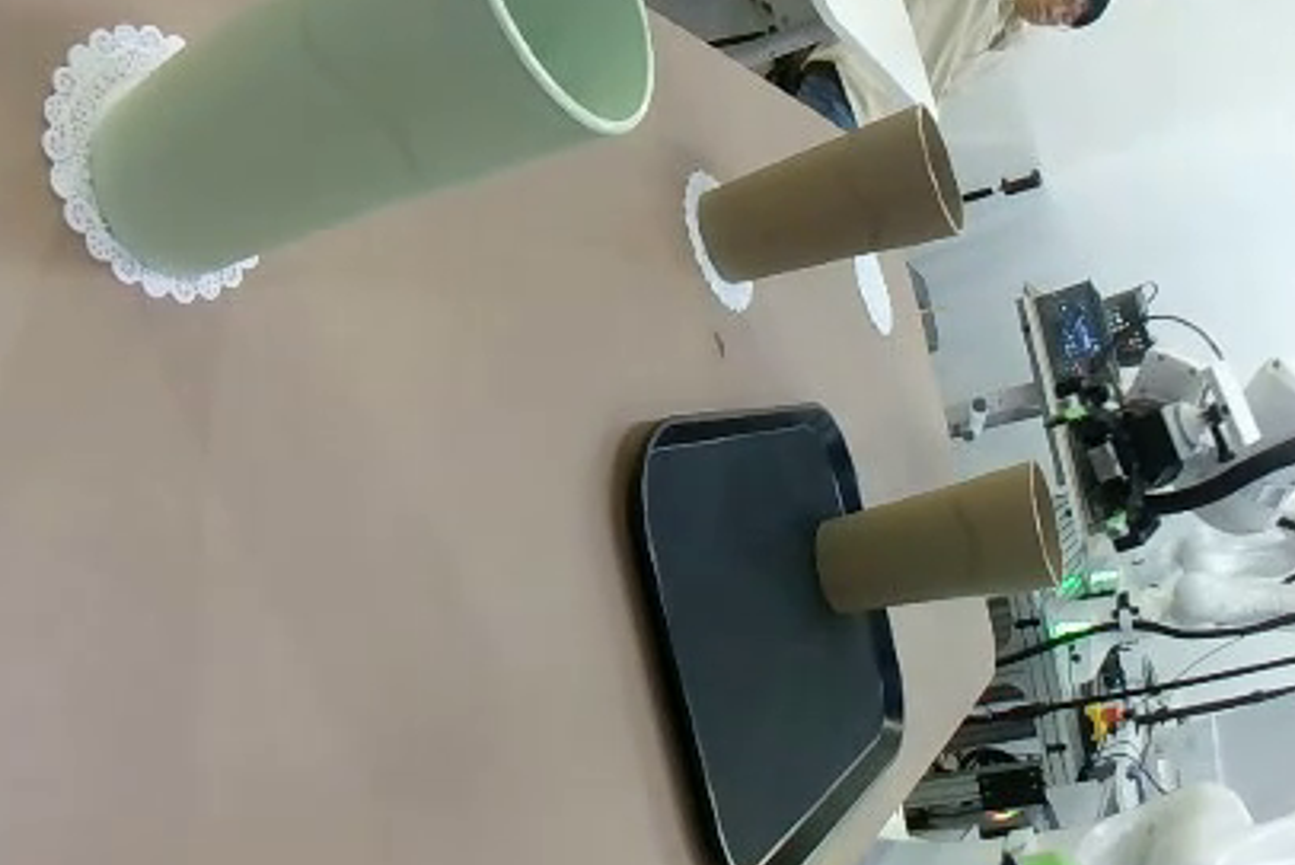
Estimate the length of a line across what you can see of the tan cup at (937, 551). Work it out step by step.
Actual size ≈ 7.3 cm
Edges: (927, 492), (946, 598)
Size in pixels = sqrt((946 - 927)^2 + (598 - 492)^2) = 108 px
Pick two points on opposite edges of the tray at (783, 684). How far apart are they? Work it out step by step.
Actual size ≈ 26.6 cm
Edges: (723, 417), (819, 844)
Size in pixels = sqrt((819 - 723)^2 + (844 - 417)^2) = 438 px
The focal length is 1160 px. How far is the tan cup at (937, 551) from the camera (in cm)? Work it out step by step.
Distance from the camera = focal length * actual size / size in pixels = 1160 * 7.3 / 108 = 78.4 cm
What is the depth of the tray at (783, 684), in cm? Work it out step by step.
Distance from the camera = focal length * actual size / size in pixels = 1160 * 26.6 / 438 = 70.4 cm
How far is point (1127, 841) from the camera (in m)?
1.040
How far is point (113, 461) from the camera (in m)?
0.302
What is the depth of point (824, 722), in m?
0.742
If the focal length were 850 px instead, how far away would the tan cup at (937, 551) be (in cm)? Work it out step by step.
Distance from the camera = focal length * actual size / size in pixels = 850 * 7.3 / 108 = 57.5 cm
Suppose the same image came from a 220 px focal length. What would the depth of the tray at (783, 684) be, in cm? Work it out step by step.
Distance from the camera = focal length * actual size / size in pixels = 220 * 26.6 / 438 = 13.4 cm
